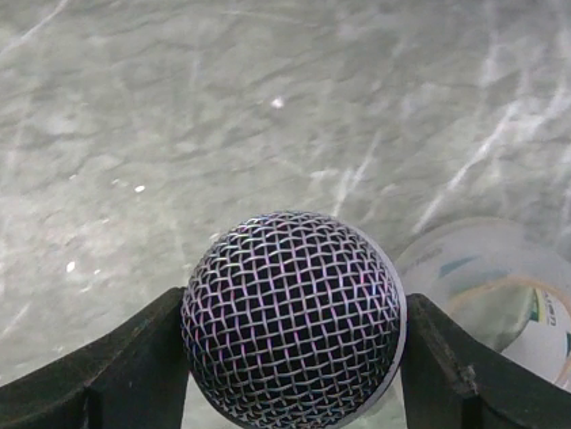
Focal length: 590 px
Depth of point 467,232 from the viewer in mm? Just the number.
308
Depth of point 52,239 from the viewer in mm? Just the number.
301
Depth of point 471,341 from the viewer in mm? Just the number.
103
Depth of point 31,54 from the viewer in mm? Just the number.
269
